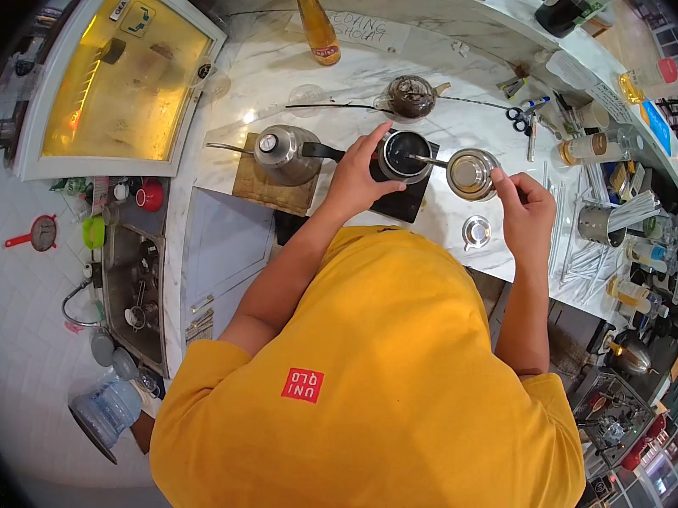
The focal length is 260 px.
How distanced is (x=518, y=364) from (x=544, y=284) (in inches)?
4.88

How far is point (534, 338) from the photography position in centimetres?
26.7

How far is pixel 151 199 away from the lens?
1.962ft

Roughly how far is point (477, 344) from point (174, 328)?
85.7cm

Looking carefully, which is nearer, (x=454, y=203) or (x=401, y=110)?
(x=401, y=110)

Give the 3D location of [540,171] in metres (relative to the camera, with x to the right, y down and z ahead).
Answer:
(0.493, -0.211, 0.477)

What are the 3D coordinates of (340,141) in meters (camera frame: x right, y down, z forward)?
(0.002, -0.251, 0.544)

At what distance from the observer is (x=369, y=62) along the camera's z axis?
0.49 m

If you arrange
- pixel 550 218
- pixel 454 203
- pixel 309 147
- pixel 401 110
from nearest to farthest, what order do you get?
pixel 550 218 → pixel 309 147 → pixel 401 110 → pixel 454 203

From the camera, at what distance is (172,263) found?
668mm

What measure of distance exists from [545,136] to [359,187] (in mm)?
524

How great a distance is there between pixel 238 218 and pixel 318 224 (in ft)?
2.33

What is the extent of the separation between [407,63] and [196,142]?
573 mm

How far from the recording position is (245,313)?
378 mm

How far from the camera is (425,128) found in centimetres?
50.3

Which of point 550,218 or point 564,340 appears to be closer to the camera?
point 550,218

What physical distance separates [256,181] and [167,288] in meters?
0.46

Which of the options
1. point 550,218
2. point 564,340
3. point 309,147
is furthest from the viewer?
point 564,340

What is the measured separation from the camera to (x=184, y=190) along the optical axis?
2.027 ft

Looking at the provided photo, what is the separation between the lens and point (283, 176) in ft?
1.70

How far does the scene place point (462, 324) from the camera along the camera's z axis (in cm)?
25.8

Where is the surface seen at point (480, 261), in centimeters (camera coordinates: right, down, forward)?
(33.1, 1.6, 54.9)

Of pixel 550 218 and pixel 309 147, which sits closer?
pixel 550 218
